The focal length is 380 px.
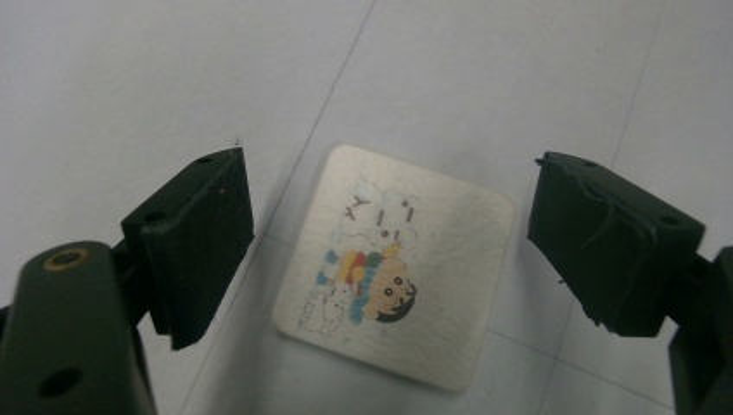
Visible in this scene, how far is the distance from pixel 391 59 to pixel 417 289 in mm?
75

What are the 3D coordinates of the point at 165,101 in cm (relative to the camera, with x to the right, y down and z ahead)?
(-6.5, -3.4, 12.0)

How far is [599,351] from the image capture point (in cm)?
10.7

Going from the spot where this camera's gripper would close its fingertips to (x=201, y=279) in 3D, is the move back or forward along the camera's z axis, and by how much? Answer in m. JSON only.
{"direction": "back", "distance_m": 0.031}

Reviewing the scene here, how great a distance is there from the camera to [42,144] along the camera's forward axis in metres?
0.117

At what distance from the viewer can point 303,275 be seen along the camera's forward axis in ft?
0.346

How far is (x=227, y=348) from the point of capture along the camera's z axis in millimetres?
106

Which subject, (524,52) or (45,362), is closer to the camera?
(45,362)

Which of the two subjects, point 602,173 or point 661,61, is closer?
point 602,173

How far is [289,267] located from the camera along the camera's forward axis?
0.106 meters

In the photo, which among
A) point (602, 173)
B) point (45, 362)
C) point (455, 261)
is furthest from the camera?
point (455, 261)

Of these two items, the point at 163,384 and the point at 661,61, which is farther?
the point at 661,61

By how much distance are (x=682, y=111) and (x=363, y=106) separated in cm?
10.4

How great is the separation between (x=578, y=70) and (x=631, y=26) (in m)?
0.026

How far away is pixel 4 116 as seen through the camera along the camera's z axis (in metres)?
0.119

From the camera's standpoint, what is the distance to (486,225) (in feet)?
0.357

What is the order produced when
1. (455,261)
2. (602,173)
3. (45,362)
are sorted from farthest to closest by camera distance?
1. (455,261)
2. (602,173)
3. (45,362)

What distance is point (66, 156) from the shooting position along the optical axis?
117 mm

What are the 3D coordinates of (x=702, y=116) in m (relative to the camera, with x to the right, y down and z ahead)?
(0.110, -0.030, 0.122)

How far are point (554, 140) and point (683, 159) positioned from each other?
4.2 cm

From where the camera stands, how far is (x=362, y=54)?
12.4cm

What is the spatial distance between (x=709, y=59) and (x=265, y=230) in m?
0.157

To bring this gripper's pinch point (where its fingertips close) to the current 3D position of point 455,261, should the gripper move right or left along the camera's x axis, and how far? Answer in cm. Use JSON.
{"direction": "right", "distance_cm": 2.0}

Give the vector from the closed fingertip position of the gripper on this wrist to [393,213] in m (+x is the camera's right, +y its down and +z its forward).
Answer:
(0.003, 0.006, 0.000)

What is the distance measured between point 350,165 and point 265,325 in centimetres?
5.2

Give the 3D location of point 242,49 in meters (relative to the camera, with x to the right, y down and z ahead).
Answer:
(-0.041, -0.053, 0.124)

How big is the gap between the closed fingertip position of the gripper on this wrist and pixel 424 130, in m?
0.027
